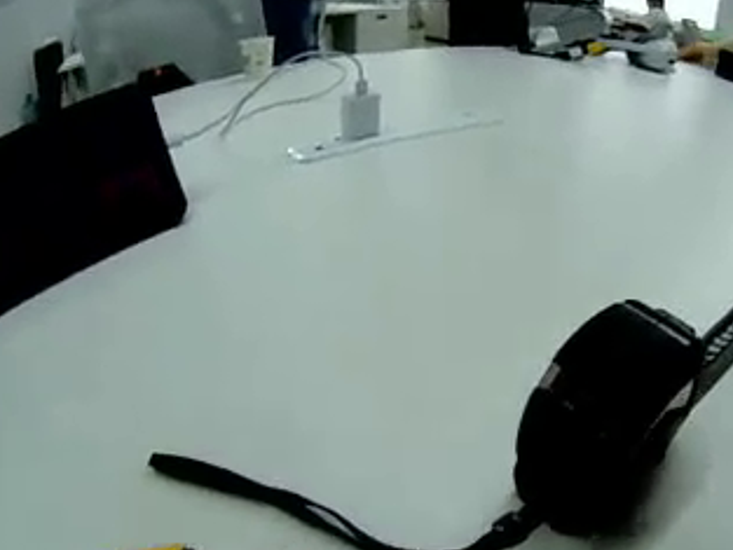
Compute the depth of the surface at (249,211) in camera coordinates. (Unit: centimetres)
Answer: 45.0 centimetres
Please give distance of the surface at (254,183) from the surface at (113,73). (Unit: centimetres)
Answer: 76.6 centimetres
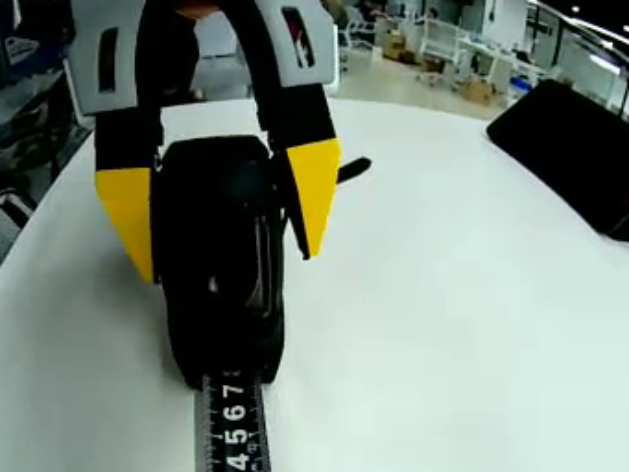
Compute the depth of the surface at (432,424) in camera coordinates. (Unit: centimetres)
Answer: 14.5 centimetres
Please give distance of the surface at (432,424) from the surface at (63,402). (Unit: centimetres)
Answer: 16.1 centimetres
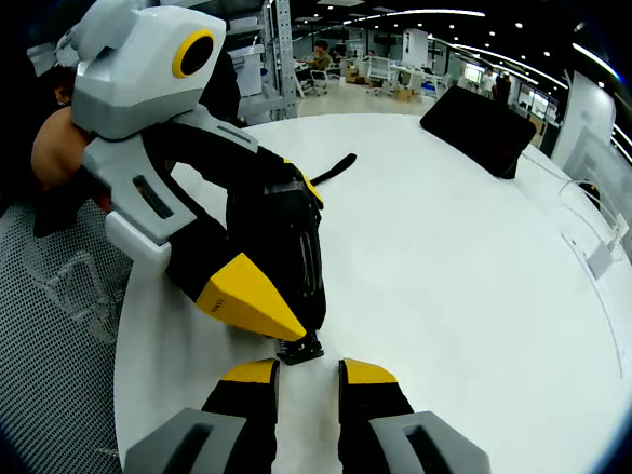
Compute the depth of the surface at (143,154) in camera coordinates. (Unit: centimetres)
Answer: 8.5 centimetres
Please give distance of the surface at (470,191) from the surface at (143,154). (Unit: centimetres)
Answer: 32.1 centimetres
